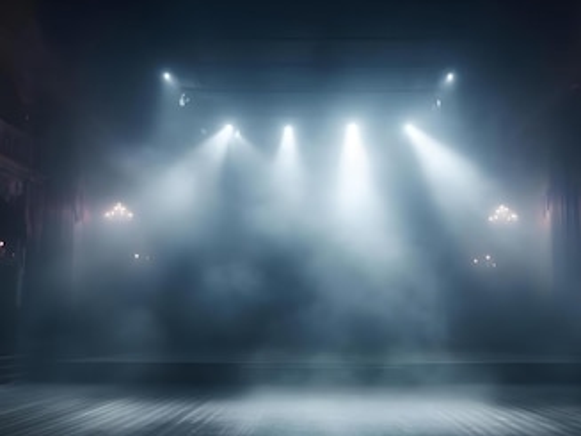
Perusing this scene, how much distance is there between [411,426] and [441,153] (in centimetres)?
1328

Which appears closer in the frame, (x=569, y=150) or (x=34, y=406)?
(x=34, y=406)

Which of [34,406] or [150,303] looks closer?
[34,406]

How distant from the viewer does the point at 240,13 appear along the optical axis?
494 inches

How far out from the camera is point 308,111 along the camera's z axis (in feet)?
59.6

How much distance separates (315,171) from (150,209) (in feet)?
16.9

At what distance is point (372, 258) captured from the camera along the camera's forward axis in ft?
60.9

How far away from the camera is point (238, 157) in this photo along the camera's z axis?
65.0 ft

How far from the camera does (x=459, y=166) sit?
18.5 meters

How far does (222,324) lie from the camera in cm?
1796

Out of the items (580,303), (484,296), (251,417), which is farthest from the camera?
(484,296)

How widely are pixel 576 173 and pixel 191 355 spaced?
932 centimetres

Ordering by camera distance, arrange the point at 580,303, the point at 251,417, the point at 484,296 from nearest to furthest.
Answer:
the point at 251,417 < the point at 580,303 < the point at 484,296

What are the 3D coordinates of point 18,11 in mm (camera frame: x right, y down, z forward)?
(-5566, -4224, 13361)

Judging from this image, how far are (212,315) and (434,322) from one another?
621 cm

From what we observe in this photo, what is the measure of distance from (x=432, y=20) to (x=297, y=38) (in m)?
2.81

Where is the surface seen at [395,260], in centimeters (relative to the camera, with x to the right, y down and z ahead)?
(308, 125, 1848)

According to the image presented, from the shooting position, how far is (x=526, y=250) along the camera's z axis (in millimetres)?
15846

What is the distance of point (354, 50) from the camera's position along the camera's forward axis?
46.4ft

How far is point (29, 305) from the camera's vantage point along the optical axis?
46.5 ft

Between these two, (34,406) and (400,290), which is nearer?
(34,406)

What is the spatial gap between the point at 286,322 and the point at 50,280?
6.43 meters

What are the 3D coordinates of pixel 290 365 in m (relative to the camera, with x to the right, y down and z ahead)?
(0.01, 2.59, 11.09)
